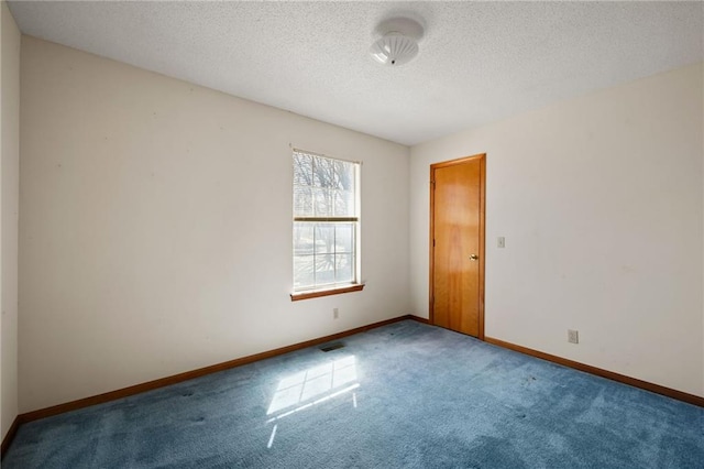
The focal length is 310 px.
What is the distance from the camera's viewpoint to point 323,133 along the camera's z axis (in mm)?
3566

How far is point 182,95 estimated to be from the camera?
2615 millimetres

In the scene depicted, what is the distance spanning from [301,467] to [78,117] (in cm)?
272

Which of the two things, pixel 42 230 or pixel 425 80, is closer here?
pixel 42 230

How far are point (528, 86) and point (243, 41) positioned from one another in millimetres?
2343

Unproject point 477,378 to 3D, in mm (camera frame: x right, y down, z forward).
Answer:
(1094, 1247, 2688)

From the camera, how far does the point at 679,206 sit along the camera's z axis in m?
2.38

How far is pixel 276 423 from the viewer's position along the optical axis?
2047 mm

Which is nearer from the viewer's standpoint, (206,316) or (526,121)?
(206,316)

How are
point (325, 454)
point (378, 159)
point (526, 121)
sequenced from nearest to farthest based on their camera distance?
point (325, 454)
point (526, 121)
point (378, 159)

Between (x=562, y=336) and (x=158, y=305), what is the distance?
3.65 meters

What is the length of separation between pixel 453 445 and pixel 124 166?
297 cm

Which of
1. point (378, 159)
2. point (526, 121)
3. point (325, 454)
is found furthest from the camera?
point (378, 159)

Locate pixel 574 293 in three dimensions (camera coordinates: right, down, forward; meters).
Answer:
(2.10, 0.56, 2.92)

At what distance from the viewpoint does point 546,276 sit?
3119mm

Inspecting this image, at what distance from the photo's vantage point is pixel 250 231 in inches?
118

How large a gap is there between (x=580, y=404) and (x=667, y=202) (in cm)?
171

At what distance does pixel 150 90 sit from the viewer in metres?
2.46

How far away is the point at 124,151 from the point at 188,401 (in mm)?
1941

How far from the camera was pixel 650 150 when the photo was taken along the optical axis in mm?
2508

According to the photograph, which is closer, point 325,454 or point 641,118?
point 325,454

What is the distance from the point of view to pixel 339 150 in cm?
371

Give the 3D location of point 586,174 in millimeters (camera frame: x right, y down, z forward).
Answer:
(2154, -550, 2838)
